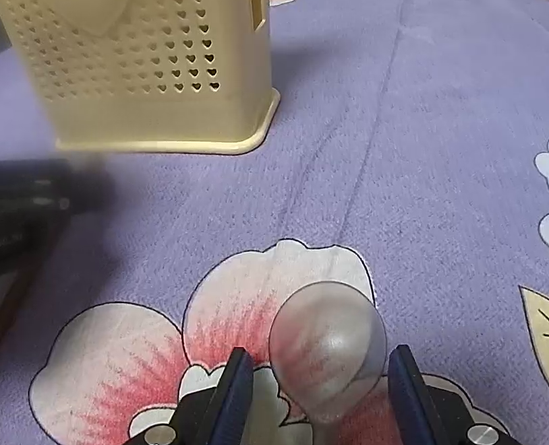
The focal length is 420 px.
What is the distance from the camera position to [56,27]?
0.16 meters

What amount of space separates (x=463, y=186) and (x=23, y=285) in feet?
0.67

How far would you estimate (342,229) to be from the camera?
0.16 m

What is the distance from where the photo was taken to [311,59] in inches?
10.51

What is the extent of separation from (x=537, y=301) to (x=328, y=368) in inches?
3.26

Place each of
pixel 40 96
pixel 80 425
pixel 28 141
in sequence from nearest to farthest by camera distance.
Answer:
pixel 80 425 < pixel 40 96 < pixel 28 141

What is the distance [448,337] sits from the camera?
0.412ft

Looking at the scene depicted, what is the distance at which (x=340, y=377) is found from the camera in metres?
0.12

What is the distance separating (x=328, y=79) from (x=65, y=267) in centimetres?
18.2

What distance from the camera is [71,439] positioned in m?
0.11

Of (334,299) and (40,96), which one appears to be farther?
(40,96)

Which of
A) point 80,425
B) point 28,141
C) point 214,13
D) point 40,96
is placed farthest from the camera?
point 28,141

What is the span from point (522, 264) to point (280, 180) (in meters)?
0.11

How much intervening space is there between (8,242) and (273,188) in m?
0.11

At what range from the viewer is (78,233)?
0.584 ft

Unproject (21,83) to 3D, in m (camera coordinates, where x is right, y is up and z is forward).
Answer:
(-0.240, 0.133, 0.322)

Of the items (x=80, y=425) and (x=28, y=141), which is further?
(x=28, y=141)

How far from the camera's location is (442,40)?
0.28 m

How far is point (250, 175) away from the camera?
0.19 metres

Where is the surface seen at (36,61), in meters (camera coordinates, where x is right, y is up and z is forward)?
(-0.127, 0.086, 0.180)

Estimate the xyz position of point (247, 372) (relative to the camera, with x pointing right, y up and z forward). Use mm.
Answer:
(-8, -42, 111)

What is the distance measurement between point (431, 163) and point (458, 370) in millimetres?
103

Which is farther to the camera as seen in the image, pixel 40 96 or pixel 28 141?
pixel 28 141
